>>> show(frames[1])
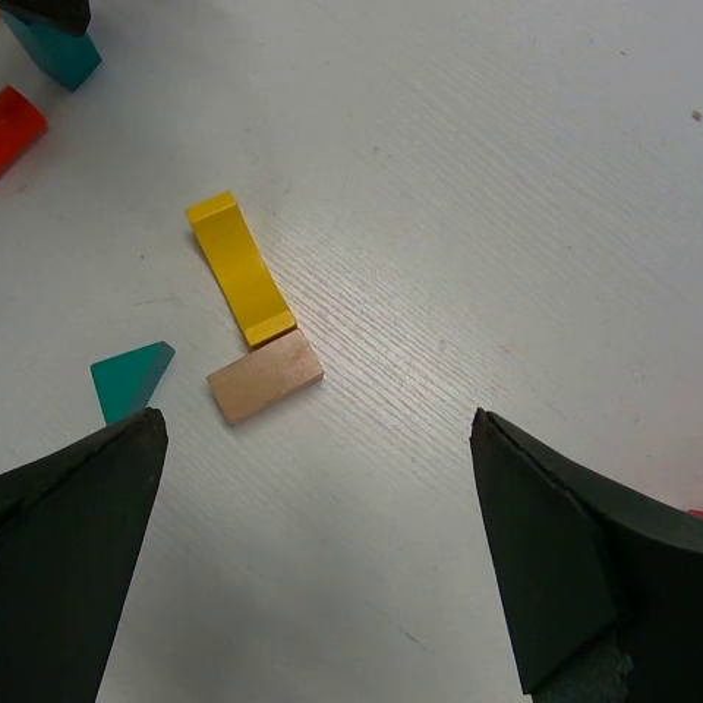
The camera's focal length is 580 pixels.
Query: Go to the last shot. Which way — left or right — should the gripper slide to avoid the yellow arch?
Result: right
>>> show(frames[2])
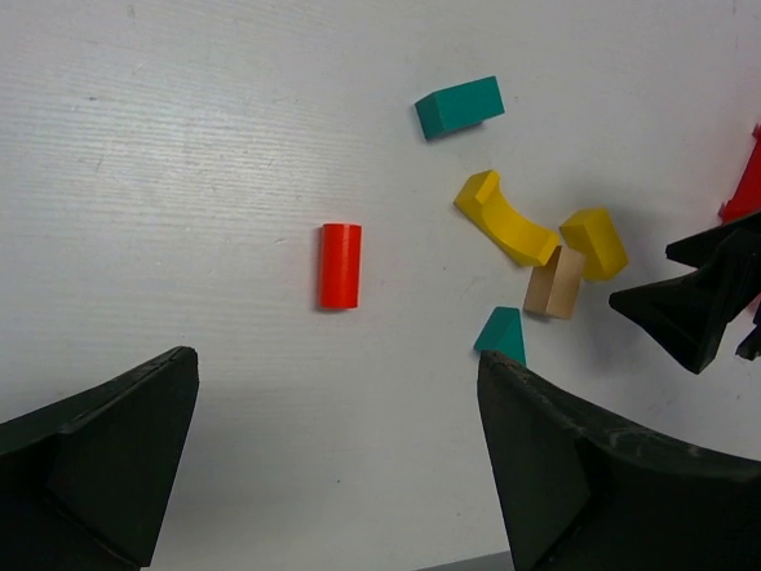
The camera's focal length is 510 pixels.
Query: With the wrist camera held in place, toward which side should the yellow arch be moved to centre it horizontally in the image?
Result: left
